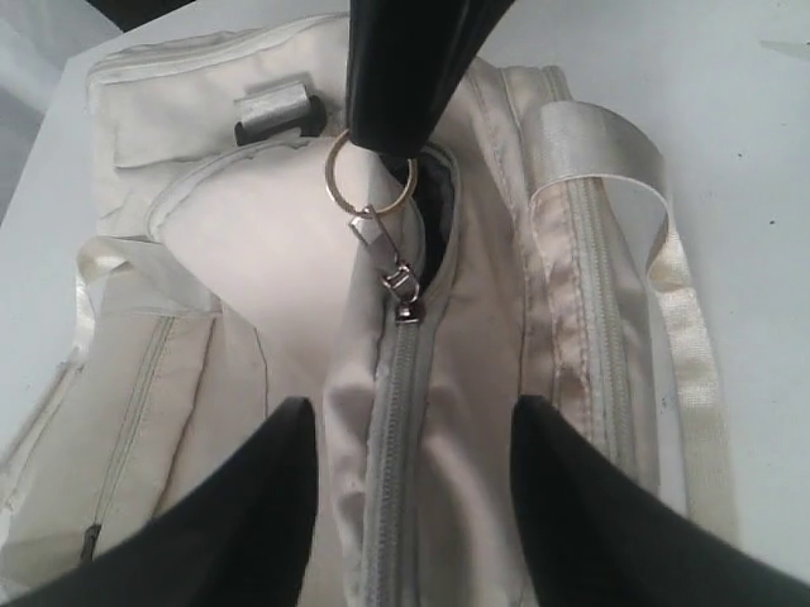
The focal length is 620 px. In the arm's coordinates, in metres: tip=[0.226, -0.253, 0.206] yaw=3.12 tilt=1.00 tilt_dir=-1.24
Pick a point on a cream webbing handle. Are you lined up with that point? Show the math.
Cream webbing handle: pixel (595, 146)
Where the gripper would land if lowered straight down: (618, 562)
Offset right in the picture ≈ 0.036 m (measured in the arm's xy plane; from this camera angle, the point appears left of the landing spot)
Offset up in the picture ≈ 0.122 m
Picture right, in the arm's axes = (cos(yaw), sin(yaw)) = (cos(3.12), sin(3.12)) = (-1.000, 0.022)
Picture up, in the arm's axes = (-sin(yaw), cos(yaw)) = (-0.022, -1.000)
Move = offset right · picture right + offset up · picture up = 0.036 · (-1.000, 0.022) + 0.122 · (-0.022, -1.000) = (-0.039, -0.121) m
New position = tip + move = (0.226, -0.253) + (-0.039, -0.121) = (0.187, -0.374) m
Length of the move = √((-0.039)² + (-0.121)²) = 0.127 m
Lined up (within 0.02 m)? 0.127 ≥ 0.02, so no
